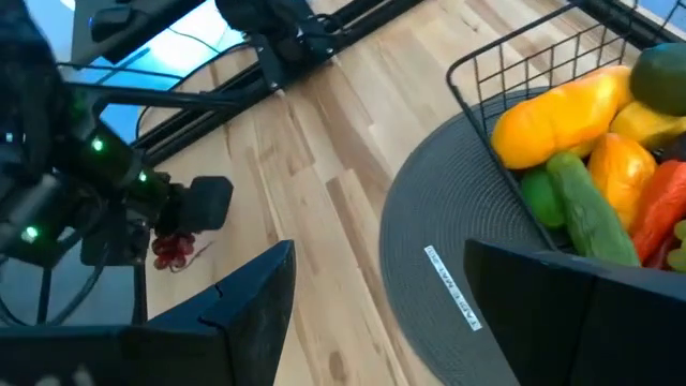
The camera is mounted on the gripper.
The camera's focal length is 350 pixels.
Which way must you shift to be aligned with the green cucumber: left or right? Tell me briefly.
Going by the photo, right.
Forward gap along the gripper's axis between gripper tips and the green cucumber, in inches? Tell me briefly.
Around 6.3 inches forward.
